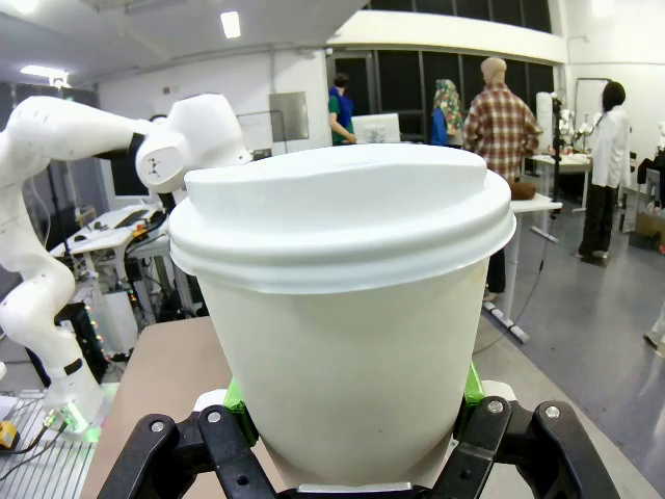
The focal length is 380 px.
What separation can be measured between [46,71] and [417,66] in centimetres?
581.4

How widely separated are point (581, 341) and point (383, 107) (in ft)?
16.725

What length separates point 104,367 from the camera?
88.39 inches

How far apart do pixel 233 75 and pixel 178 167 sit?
594.1 cm

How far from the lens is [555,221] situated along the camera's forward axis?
4.214 metres

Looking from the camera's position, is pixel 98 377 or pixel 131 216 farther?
pixel 131 216

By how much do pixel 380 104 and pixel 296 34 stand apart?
75.88 inches

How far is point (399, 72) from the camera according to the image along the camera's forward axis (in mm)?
5879

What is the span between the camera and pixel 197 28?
12.045 ft

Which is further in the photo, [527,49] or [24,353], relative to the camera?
[527,49]

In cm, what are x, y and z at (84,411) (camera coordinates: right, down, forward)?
(-60.7, 37.4, 73.1)

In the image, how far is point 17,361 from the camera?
207.1 cm

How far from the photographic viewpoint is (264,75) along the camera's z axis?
5.606 metres

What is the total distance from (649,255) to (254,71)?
6.141 m

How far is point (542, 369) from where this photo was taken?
1913mm

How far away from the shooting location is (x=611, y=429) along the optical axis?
137.8 centimetres

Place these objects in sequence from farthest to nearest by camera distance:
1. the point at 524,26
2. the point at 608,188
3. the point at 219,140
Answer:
the point at 524,26, the point at 608,188, the point at 219,140

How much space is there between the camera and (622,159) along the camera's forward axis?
8.821 ft

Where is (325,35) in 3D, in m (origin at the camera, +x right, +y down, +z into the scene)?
(-0.102, -3.314, 4.966)

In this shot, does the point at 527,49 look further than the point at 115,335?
Yes

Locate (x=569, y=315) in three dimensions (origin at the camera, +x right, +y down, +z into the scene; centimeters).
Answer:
(174.6, 42.0, 238.0)

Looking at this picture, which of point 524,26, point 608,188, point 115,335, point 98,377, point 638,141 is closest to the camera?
point 98,377

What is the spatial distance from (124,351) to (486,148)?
2.946 m
